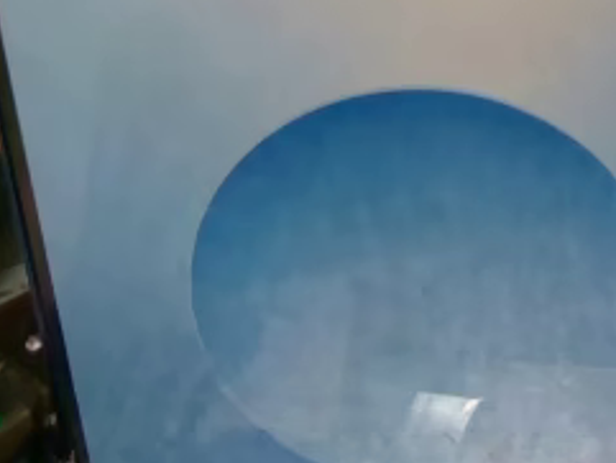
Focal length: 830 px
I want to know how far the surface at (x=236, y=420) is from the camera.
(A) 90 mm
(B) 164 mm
(A) 90 mm
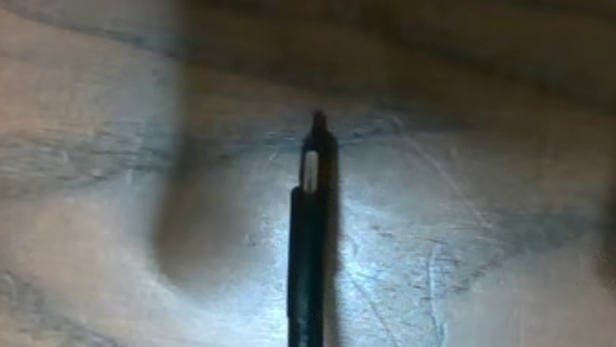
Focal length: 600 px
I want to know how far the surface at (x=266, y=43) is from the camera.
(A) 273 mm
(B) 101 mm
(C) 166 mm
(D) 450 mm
(B) 101 mm
